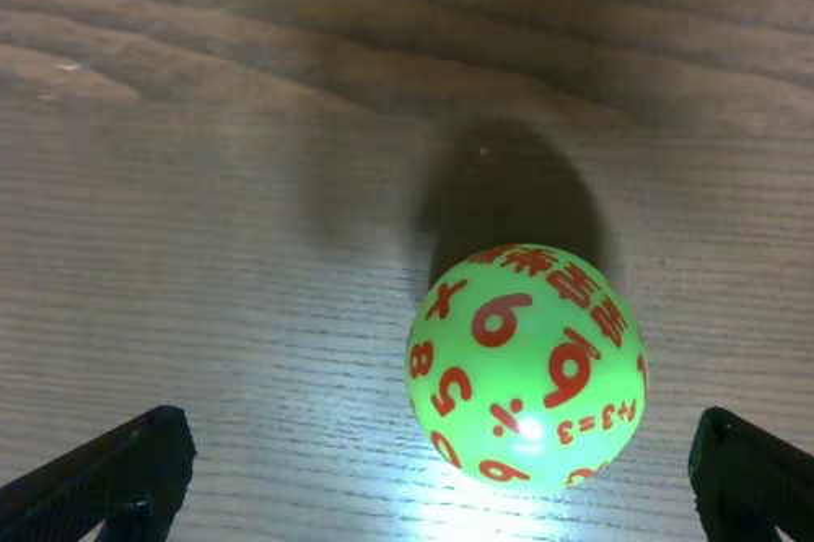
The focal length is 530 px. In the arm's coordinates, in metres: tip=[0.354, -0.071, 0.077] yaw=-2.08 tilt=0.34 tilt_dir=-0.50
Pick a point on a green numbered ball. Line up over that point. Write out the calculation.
Green numbered ball: at (528, 370)
Going straight down, the gripper lands at: (429, 374)
Offset right in the picture: about 0.022 m
Offset up in the picture: about 0.004 m
Picture right, in the arm's axes = (cos(yaw), sin(yaw)) = (cos(-2.08), sin(-2.08)) = (-0.487, -0.873)
Picture up, in the arm's axes = (-sin(yaw), cos(yaw)) = (0.873, -0.487)
Move = offset right * picture right + offset up * picture up = 0.022 * (-0.487, -0.873) + 0.004 * (0.873, -0.487) = (-0.007, -0.021) m
New position = tip + move = (0.354, -0.071) + (-0.007, -0.021) = (0.347, -0.092) m
Length of the move = sqrt((-0.007)^2 + (-0.021)^2) = 0.022 m
Lined up already (within 0.02 m)? 0.022 >= 0.02, so no
